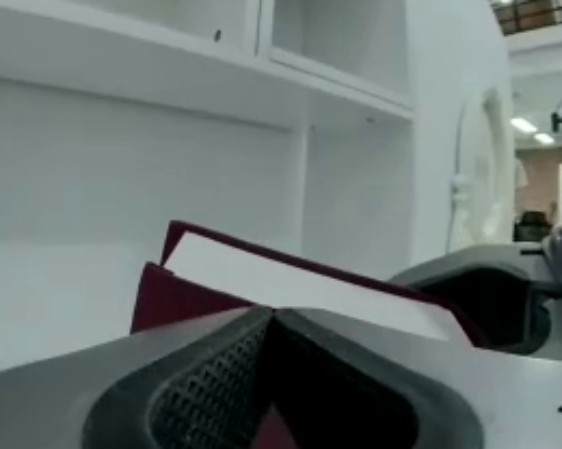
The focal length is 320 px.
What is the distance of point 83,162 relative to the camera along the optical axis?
39.4cm

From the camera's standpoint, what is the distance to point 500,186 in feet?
4.679

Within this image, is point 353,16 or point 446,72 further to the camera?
point 446,72

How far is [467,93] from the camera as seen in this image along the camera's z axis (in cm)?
115.3

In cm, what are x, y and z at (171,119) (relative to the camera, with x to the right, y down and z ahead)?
(-16.7, -15.6, 46.0)

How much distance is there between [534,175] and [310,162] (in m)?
5.746

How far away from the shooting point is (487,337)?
16.7 centimetres

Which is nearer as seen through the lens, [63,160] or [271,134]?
[63,160]

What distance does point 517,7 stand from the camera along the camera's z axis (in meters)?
2.768

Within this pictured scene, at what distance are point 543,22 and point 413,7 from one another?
3.889 meters

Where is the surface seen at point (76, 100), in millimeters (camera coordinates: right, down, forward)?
(-277, -158, 370)

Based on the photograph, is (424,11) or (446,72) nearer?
(424,11)

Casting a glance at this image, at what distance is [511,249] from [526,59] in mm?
3917

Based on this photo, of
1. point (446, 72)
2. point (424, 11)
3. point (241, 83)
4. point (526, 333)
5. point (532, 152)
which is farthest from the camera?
point (532, 152)

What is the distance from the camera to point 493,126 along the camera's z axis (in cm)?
134.4

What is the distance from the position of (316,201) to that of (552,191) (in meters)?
5.751

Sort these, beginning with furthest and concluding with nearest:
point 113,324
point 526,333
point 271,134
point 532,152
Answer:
point 532,152
point 271,134
point 113,324
point 526,333

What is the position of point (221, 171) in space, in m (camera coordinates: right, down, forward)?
(-0.098, -0.086, 0.530)

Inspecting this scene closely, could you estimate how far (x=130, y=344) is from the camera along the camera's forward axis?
86 mm

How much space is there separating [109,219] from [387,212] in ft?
1.359

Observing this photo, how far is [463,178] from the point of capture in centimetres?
108.0

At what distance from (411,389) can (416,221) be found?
17.49 inches

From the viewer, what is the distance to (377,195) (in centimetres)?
51.5
